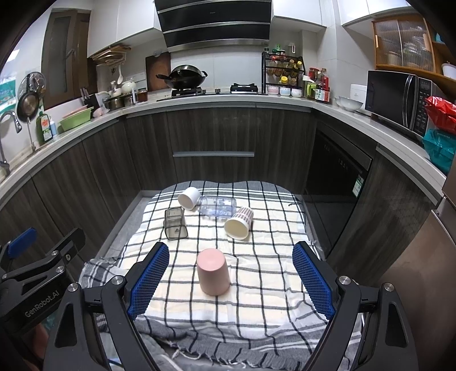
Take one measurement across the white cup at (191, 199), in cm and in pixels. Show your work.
True size: about 6.4 cm
Endpoints: (183, 191), (196, 204)
Size in the image = sqrt((196 - 183)^2 + (204 - 191)^2) = 18 px
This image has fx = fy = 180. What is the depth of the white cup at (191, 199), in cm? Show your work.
Depth = focal length * true size / size in the image = 180 * 6.4 / 18 = 64.0 cm
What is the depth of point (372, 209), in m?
0.477
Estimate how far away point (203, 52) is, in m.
1.193
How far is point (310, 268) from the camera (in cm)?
8.4
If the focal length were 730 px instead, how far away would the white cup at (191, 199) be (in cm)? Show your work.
Depth = focal length * true size / size in the image = 730 * 6.4 / 18 = 259.6 cm
